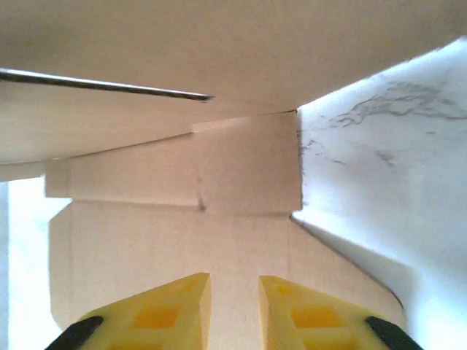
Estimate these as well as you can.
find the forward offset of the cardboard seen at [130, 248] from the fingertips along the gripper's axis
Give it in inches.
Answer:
Roughly 4.5 inches.
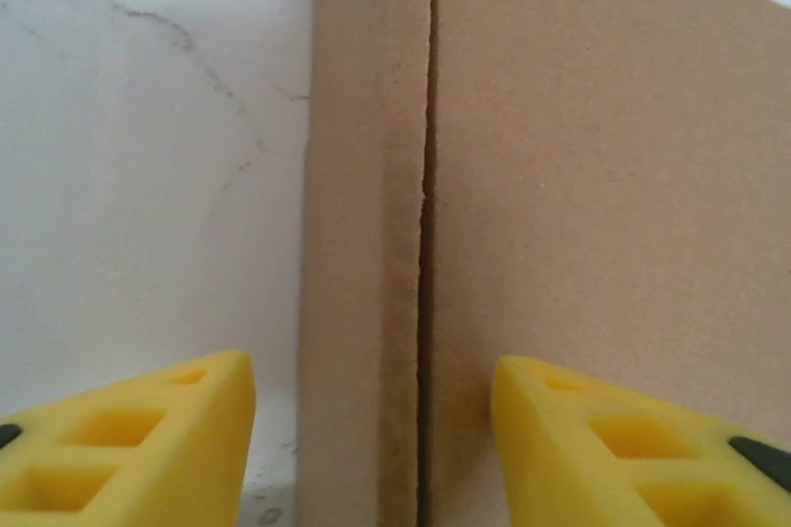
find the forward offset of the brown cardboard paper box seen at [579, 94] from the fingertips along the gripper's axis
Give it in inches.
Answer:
Roughly 2.2 inches.
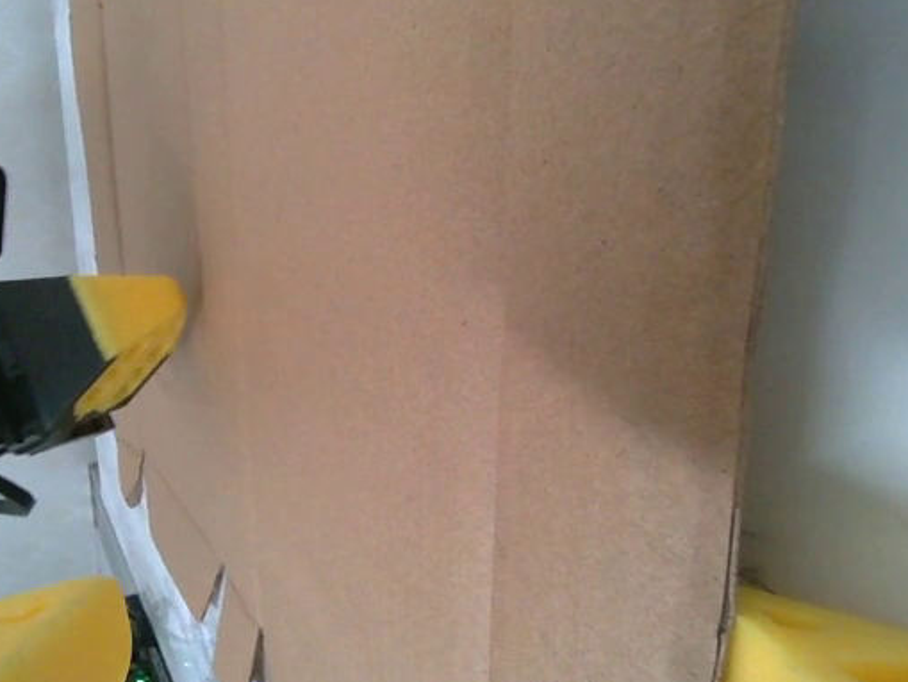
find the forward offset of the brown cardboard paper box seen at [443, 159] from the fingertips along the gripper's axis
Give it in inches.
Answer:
Roughly 2.6 inches.
